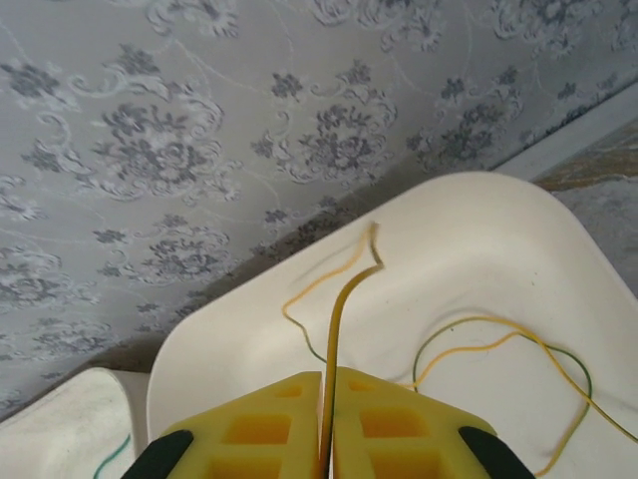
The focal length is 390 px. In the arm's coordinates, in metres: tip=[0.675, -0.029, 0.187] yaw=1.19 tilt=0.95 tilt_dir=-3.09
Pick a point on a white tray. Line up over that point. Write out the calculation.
White tray: pixel (473, 241)
Where the gripper would land: (467, 392)
Gap right in the image ~ 0.020 m
Gap up in the image ~ 0.079 m
Image right, in the arm's axes = (cos(yaw), sin(yaw)) = (cos(1.19), sin(1.19)) = (0.372, 0.928)
Image up, in the arm's axes = (-sin(yaw), cos(yaw)) = (-0.928, 0.372)
Move = gap right * image right + gap up * image up = 0.020 * (0.372, 0.928) + 0.079 * (-0.928, 0.372) = (-0.066, 0.048) m
Target = tip + move = (0.675, -0.029) + (-0.066, 0.048) = (0.609, 0.019) m
Length of the move = sqrt((-0.066)**2 + 0.048**2) = 0.082 m
Lined up to begin with (within 0.02 m)? 0.082 >= 0.02, so no
